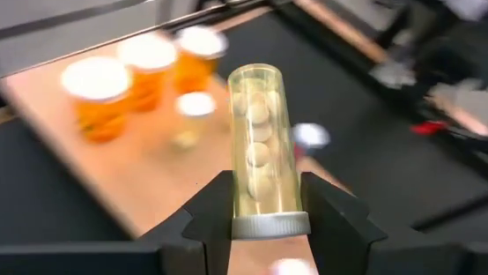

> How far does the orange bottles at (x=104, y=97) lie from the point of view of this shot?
roughly 22.2 cm
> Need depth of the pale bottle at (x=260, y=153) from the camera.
roughly 9.4 cm
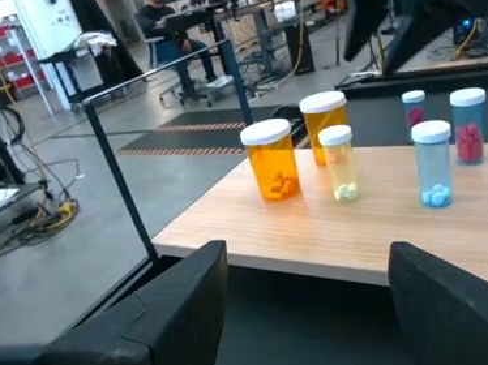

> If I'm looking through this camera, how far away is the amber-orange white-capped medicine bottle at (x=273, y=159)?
roughly 38.1 cm
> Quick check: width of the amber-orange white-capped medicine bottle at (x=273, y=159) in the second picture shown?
roughly 4.3 cm
